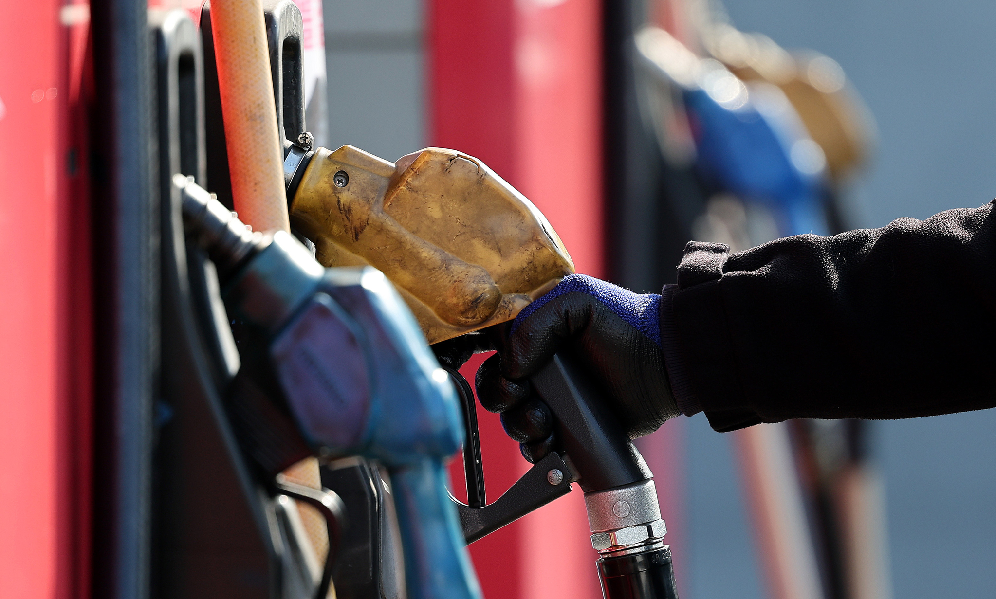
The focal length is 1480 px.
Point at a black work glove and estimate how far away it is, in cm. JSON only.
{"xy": [597, 348], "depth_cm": 83.7}
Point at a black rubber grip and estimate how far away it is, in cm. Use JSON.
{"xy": [588, 428], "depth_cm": 77.4}
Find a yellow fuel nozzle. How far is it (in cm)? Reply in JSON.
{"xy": [431, 233], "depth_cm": 74.0}
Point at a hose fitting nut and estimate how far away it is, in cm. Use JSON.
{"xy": [629, 535], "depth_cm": 75.4}
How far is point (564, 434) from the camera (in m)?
0.778
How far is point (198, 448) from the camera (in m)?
0.580
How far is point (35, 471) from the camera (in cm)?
56.3
